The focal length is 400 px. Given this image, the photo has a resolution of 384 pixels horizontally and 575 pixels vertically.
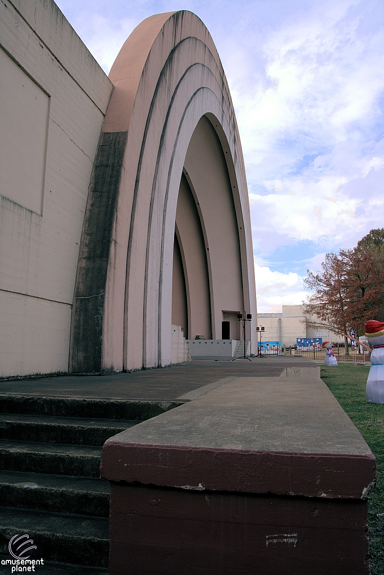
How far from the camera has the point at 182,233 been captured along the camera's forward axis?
84.6 feet

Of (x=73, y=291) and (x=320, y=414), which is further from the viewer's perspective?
(x=73, y=291)

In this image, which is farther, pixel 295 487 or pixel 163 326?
pixel 163 326

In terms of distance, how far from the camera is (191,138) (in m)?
20.2

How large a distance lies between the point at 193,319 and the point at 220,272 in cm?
366

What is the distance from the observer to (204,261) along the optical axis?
2697 centimetres

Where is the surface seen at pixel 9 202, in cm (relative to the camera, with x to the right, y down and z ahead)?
(-273, -127, 595)

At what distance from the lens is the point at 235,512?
5.52 feet

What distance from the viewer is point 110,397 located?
3.72 meters

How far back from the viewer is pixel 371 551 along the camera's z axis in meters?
2.23

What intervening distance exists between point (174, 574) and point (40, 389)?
3.15 metres

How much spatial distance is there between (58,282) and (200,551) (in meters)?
6.07

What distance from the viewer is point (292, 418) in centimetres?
239

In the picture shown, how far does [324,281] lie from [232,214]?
39.5ft

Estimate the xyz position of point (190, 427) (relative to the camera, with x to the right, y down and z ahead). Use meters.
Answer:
(-0.01, 0.77, 2.19)

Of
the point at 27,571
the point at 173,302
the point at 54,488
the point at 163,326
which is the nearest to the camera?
the point at 27,571

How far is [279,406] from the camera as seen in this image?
289 centimetres

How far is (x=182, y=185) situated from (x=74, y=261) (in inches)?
686

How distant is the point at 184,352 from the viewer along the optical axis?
13.1m

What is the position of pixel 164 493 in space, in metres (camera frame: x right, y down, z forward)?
(-0.12, 0.91, 1.75)

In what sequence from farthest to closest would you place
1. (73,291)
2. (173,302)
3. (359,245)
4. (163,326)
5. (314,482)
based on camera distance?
(359,245), (173,302), (163,326), (73,291), (314,482)

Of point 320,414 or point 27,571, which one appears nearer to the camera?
point 27,571

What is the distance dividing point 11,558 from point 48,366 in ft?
16.0
